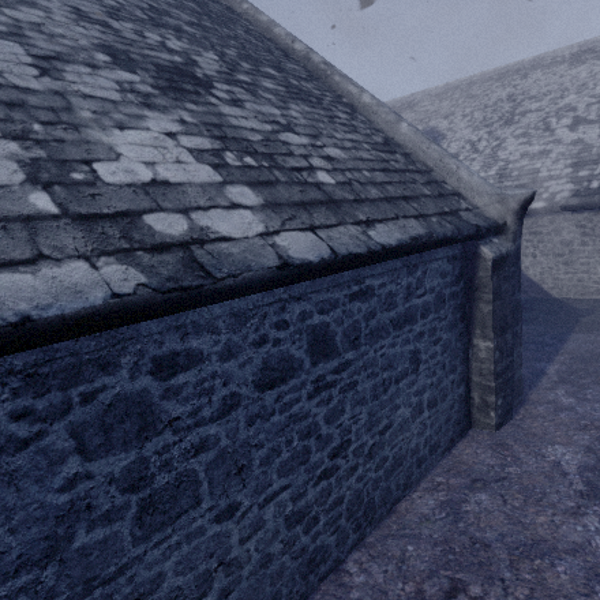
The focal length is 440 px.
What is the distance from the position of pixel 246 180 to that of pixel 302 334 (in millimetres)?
1424

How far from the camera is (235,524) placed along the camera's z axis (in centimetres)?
310

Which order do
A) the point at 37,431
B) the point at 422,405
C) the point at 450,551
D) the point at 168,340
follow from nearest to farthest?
the point at 37,431, the point at 168,340, the point at 450,551, the point at 422,405

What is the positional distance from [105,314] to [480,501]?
4.38 metres

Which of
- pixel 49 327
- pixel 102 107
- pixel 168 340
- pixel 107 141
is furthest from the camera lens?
pixel 102 107

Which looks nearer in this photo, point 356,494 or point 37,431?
point 37,431

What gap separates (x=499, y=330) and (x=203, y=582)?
4.79 metres

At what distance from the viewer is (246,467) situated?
316 cm

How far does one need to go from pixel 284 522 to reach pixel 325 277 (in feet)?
6.71

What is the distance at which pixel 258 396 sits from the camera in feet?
10.6

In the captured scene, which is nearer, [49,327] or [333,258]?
[49,327]

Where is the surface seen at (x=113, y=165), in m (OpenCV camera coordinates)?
(-1.30, -0.93, 3.11)

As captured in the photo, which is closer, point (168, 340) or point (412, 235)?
point (168, 340)

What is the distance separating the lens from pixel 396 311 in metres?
4.60

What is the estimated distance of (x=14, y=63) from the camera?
3.50m

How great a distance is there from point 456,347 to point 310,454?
9.70ft

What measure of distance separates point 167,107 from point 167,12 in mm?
3110

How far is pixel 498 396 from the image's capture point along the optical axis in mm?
6036

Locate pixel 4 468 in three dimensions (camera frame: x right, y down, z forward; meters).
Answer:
(-1.39, 0.80, 2.08)

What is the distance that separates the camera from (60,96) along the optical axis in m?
3.46

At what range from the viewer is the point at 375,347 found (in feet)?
14.2

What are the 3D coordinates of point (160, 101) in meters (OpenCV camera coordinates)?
(-1.30, -1.85, 4.16)

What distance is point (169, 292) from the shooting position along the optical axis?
2.46 metres
